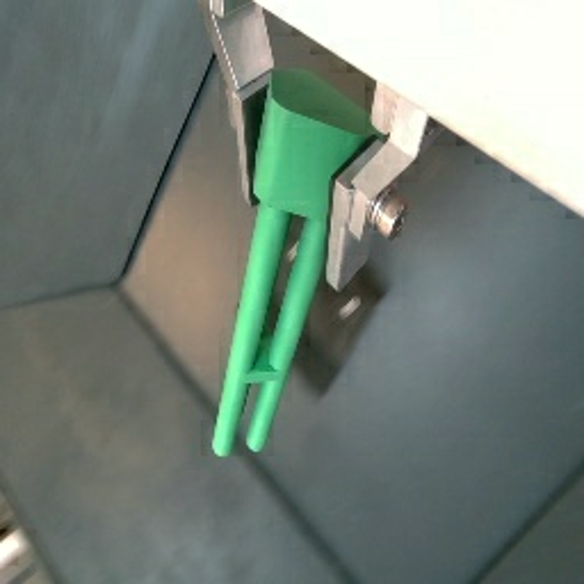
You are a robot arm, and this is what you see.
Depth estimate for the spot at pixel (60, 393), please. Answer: Roughly 43.5 cm.
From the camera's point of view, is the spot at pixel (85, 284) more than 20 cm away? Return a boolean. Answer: True
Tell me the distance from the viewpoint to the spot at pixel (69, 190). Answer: Roughly 43.4 cm.
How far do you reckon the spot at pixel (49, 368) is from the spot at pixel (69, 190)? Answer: Roughly 17.0 cm.
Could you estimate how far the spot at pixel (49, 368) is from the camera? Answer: Roughly 44.5 cm.
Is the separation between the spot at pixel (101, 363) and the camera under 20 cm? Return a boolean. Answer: False
